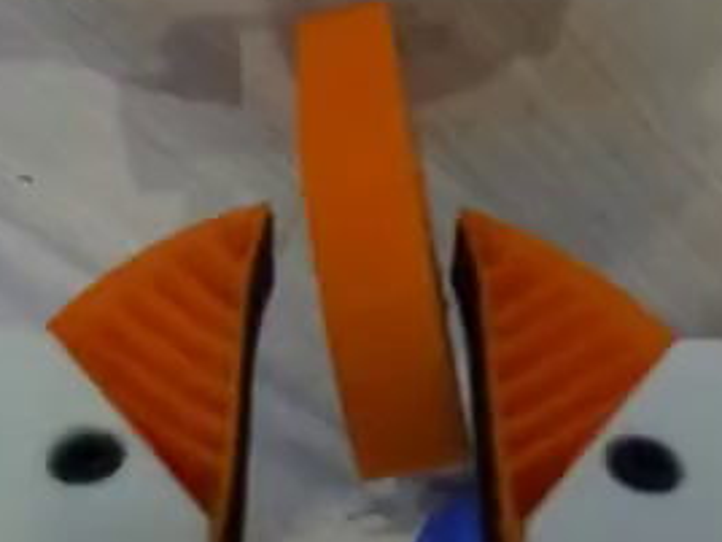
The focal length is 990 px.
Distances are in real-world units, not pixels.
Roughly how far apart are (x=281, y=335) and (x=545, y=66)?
10.6cm

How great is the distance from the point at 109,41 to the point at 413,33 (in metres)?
0.064

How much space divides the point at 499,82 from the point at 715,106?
0.051 m

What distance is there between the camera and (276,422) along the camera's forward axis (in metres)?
0.303

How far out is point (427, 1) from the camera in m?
0.200

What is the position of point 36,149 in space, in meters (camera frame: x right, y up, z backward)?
(-0.074, 0.028, -0.222)

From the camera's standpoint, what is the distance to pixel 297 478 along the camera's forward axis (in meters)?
0.326

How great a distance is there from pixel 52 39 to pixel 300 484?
0.179m

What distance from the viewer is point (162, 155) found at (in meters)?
0.225

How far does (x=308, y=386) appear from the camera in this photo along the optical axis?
0.290 m

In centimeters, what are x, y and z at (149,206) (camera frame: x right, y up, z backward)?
(-5.1, 1.6, -23.7)

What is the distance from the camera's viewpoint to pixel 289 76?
0.696ft

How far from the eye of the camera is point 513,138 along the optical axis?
0.748ft

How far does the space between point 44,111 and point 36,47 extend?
17mm

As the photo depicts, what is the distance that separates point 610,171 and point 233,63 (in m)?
0.094

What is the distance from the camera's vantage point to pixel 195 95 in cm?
21.4

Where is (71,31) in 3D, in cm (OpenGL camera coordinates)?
(-6.0, 5.0, -20.0)

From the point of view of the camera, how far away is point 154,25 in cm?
20.1
